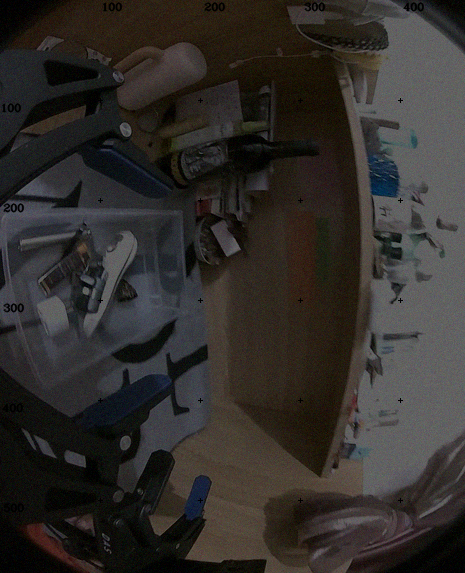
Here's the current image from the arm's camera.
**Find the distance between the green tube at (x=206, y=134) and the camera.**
The depth is 325 mm.

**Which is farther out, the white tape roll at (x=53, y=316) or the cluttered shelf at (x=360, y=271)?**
Looks like the cluttered shelf.

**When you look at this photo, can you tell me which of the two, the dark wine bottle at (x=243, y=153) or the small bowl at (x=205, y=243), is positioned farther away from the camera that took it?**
The small bowl is further away.

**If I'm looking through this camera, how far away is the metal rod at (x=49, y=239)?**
I'd say 186 mm.

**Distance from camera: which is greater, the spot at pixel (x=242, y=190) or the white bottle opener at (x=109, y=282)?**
The spot at pixel (x=242, y=190) is further.

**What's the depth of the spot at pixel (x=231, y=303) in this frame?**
The spot at pixel (x=231, y=303) sits about 555 mm away.

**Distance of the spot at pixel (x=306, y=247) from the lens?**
Roughly 460 mm.

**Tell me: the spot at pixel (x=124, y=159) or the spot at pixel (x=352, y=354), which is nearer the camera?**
The spot at pixel (x=124, y=159), I think.

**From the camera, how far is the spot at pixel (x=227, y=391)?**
Estimated at 609 mm.

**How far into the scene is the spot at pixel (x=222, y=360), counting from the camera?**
Close to 595 mm.

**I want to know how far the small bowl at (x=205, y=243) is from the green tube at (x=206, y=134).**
Looks like 222 mm.

